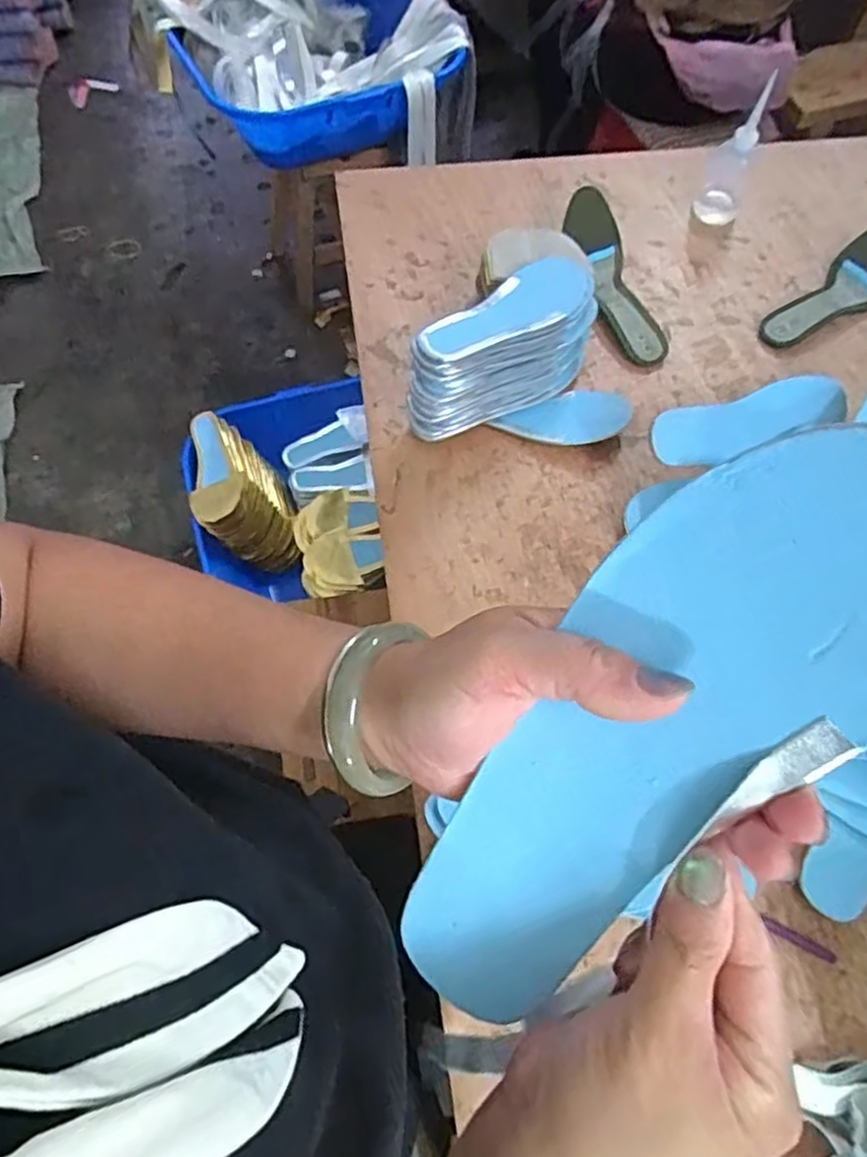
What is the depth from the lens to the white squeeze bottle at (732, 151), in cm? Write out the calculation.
Opposite edges: (774, 71), (728, 225)
Physical size across the line of sight ≈ 22.0 cm
Apparent size = sqrt((774 - 728)^2 + (225 - 71)^2) = 161 px
Focal length ≈ 700 px
Distance = focal length * physical size / apparent size = 700 * 22.0 / 161 = 95.7 cm
